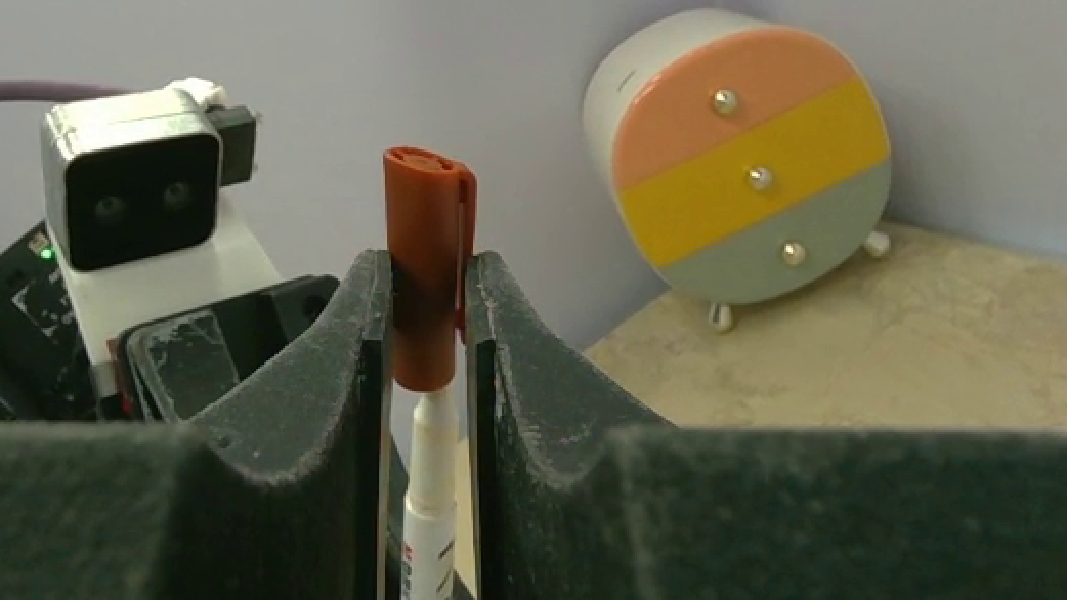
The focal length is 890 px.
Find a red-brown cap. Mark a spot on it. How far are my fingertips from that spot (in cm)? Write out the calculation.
Where the fingertips would meet: at (431, 270), depth ≈ 15.0 cm
Red-brown cap: at (433, 185), depth ≈ 13.7 cm
Forward = object depth - fingertip depth = 13.7 - 15.0 = -1.3 cm
Right of the fingertips ≈ 0.0 cm
Down from the fingertips ≈ -1.4 cm
Total distance = √(forward² + right² + down²) = √((-1.3)² + 0.0² + (-1.4)²) = 1.9 cm
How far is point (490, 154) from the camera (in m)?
0.866
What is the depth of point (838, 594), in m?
0.031
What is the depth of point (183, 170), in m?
0.237
